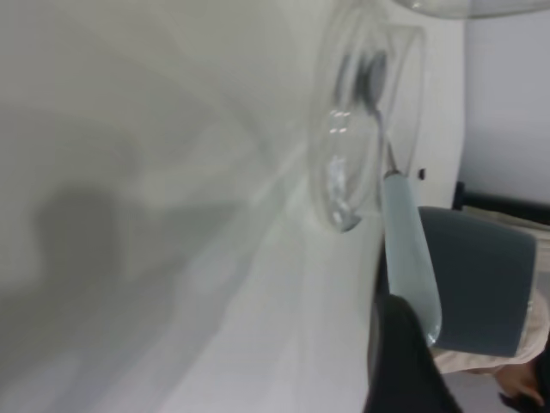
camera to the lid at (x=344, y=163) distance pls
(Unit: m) 0.225 m.
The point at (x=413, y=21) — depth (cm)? 32.0 cm.
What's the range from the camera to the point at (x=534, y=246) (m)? 0.322 m.
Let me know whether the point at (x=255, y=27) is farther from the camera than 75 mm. Yep.
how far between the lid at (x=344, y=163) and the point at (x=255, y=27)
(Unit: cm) 10.0 cm.
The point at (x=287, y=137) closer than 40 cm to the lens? Yep.
